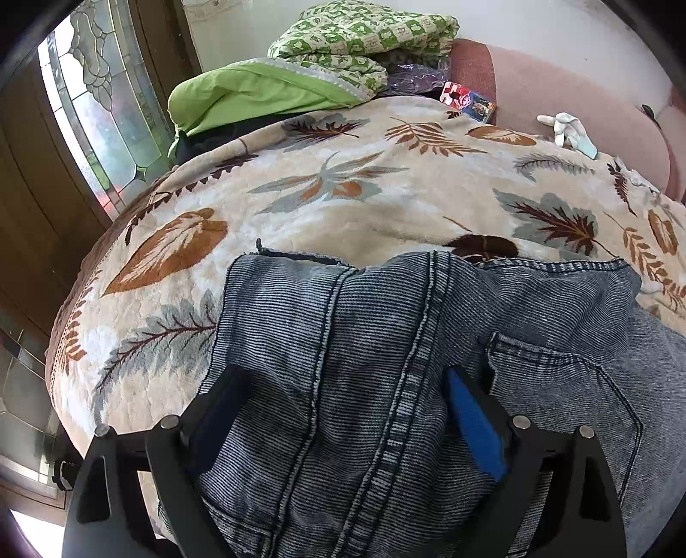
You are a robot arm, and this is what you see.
Straight-line distance, the green bedding at (266, 90) to the leaf-print blanket at (343, 193) (mm)? Format: JSON

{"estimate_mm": 312}

Straight-line distance, the pants at (385, 364) to the spot at (346, 477) (mm)? Format: JSON

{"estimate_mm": 44}

Straight-line distance, the spot at (243, 122) to the spot at (157, 394) (mm)? Format: JSON

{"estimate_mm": 437}

Straight-line distance, the spot at (540, 153) to the spot at (357, 368) (mm)? Format: JSON

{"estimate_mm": 476}

